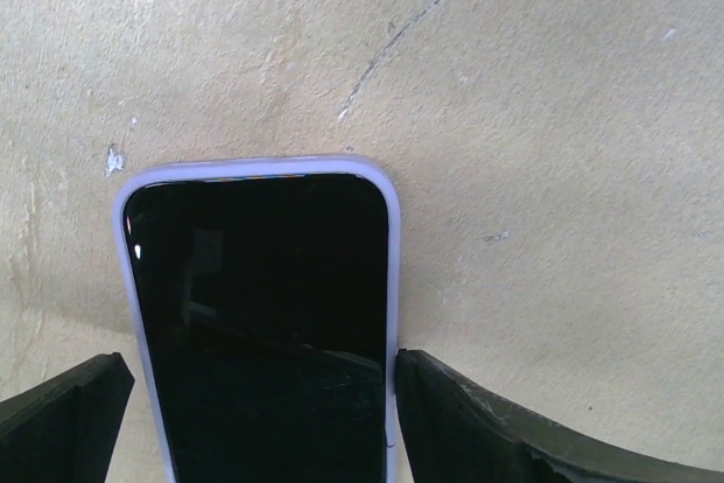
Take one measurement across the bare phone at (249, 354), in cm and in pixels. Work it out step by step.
Real span: about 7.7 cm
Edge pixels: (141, 354), (394, 354)
Apparent span = 394 - 141 = 253 px
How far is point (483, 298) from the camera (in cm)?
14.8
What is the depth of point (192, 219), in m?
0.135
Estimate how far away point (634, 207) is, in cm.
13.3
